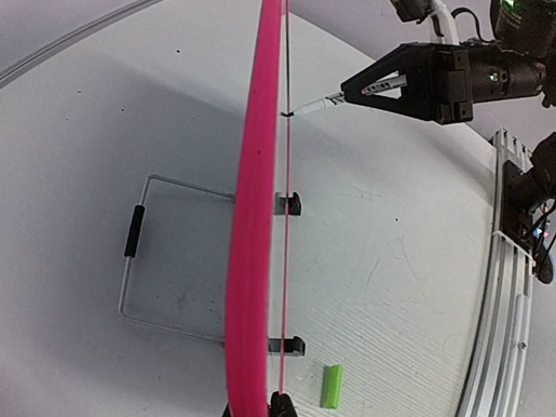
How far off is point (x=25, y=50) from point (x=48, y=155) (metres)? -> 0.233 m
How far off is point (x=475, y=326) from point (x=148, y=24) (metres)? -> 0.670 m
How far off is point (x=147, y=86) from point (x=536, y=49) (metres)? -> 0.454 m
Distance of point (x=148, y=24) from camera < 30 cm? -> no
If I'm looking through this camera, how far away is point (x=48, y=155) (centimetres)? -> 35.6 cm
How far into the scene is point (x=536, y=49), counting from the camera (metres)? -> 0.249 m
